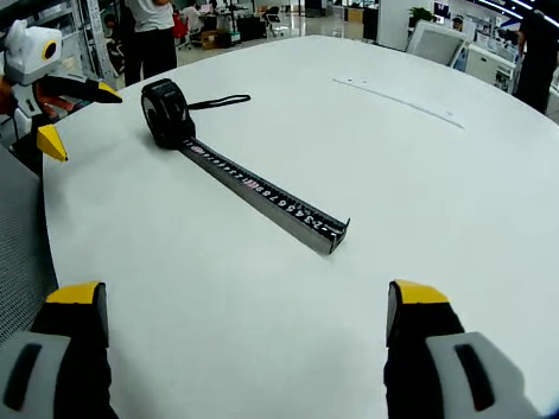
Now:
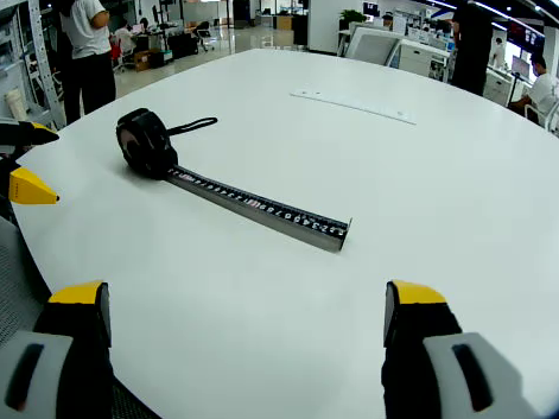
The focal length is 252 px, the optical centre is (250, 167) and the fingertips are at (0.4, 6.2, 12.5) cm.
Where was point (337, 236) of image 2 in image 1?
[328, 236]
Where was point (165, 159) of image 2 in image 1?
[181, 130]
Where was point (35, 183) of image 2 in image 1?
[51, 141]
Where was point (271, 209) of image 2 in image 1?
[267, 193]
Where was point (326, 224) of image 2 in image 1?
[321, 220]
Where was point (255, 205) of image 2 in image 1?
[253, 186]
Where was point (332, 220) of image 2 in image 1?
[329, 216]
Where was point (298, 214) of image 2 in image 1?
[294, 203]
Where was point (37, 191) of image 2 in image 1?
[52, 149]
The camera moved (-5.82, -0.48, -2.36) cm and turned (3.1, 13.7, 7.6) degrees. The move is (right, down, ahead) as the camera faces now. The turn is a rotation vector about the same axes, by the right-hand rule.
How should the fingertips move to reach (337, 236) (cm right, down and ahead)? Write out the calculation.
In image 1: (328, 236)
Lens distortion: small
Corrected for the turn = (328, 236) rotated by (-3.1, -13.7, -7.6) degrees = (275, 241)
Shift in x = 275 − 337 = -62 px
Pixels from centre = 275 − 250 = 25 px
Depth = (focal length × move right − pixels from centre × move ahead) ÷ shift = (252 × (-5.82) − 25 × (-2.36)) ÷ (-62) = (-1466.64 − (-59)) ÷ (-62) = -1407.64 ÷ (-62) = 22.7 cm
Right of the camera ≈ 8.5 cm
Down from the camera ≈ 6.7 cm
From the fingertips = (right, down, depth) − fingertips = (8.5, 6.7, 22.7) − (0.4, 6.2, 12.5) = (8.1, 0.5, 10.2) cm
Between the fingers? no
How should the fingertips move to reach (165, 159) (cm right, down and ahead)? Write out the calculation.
In image 1: (181, 130)
Lens distortion: small
Corrected for the turn = (181, 130) rotated by (-3.1, -13.7, -7.6) degrees = (107, 155)
Shift in x = 107 − 165 = -58 px
Pixels from centre = 107 − 250 = -143 px
Depth = (focal length × move right − pixels from centre × move ahead) ÷ shift = (252 × (-5.82) − (-143) × (-2.36)) ÷ (-58) = (-1466.64 − 337.48) ÷ (-58) = -1804.12 ÷ (-58) = 31.1 cm
Right of the camera ≈ -10.9 cm
Down from the camera ≈ -1.0 cm
From the fingertips = (right, down, depth) − fingertips = (-10.9, -1.0, 31.1) − (0.4, 6.2, 12.5) = (-11.3, -7.2, 18.6) cm
Between the fingers? no
